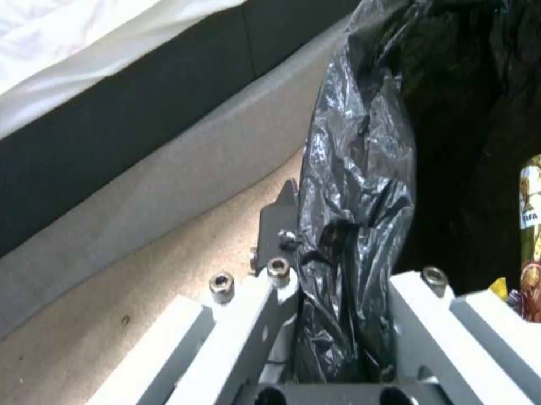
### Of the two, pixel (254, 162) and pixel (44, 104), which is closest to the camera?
pixel (44, 104)

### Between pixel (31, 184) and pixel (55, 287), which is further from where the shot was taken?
pixel (55, 287)

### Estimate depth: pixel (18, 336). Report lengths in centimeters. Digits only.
46.9

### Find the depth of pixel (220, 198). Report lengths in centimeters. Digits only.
55.0

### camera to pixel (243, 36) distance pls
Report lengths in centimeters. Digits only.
47.6

